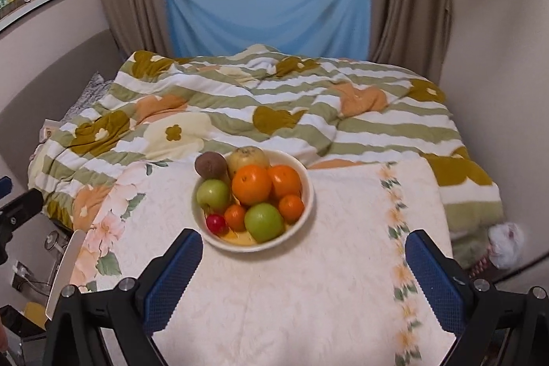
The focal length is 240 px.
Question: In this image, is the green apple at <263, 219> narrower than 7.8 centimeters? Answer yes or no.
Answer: yes

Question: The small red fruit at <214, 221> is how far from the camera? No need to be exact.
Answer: 34 centimeters

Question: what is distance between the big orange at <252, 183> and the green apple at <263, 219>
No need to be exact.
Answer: 5 centimeters

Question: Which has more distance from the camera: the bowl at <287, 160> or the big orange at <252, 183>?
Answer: the bowl

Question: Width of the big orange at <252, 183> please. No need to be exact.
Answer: 6 centimeters

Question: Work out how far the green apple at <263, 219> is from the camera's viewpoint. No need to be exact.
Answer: 32 centimeters

